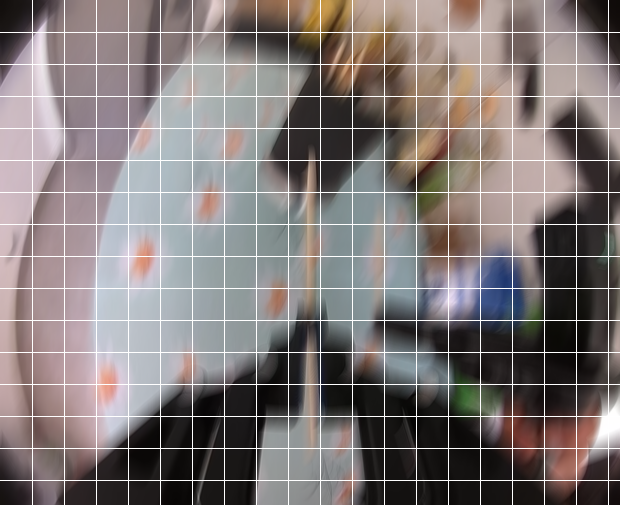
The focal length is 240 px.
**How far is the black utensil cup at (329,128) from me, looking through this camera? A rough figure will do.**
207 millimetres

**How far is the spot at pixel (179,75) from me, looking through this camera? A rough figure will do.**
303 millimetres

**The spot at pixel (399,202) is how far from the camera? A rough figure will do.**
401 millimetres

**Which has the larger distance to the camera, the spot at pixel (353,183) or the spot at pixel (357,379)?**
the spot at pixel (353,183)

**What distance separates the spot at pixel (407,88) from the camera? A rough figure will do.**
385 millimetres

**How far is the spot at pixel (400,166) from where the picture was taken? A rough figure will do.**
387 millimetres

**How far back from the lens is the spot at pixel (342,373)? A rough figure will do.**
71 millimetres

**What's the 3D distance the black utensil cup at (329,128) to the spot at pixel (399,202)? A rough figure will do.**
240 millimetres

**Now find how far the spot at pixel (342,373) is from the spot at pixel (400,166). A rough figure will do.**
406 millimetres

